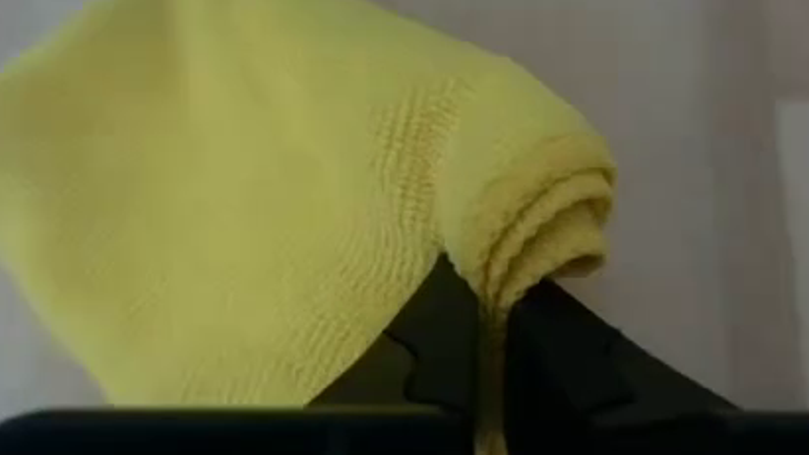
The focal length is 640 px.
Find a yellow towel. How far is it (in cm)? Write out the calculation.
Pixel: (254, 195)
Edges: (56, 338), (465, 42)
Span in the image = √((465 − 56)² + (338 − 42)²) = 505 px
Physical span ≈ 12.1 cm
Distance from the camera = focal length × physical span ÷ span in the image = 640 × 12.1 ÷ 505 = 15.3 cm
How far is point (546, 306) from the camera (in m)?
0.083
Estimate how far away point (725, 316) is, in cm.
13.1
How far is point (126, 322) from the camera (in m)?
0.151
